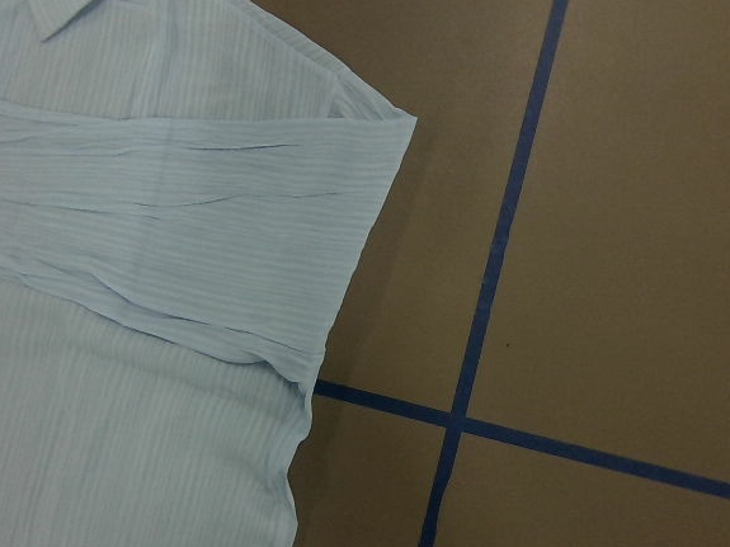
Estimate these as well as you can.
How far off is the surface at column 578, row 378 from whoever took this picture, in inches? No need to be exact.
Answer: About 15 inches.
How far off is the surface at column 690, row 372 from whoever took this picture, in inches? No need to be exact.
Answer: About 15 inches.
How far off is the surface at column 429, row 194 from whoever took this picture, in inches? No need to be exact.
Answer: About 15 inches.
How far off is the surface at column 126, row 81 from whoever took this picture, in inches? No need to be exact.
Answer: About 16 inches.
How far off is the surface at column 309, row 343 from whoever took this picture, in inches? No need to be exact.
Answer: About 15 inches.
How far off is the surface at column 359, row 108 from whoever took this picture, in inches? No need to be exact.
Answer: About 15 inches.
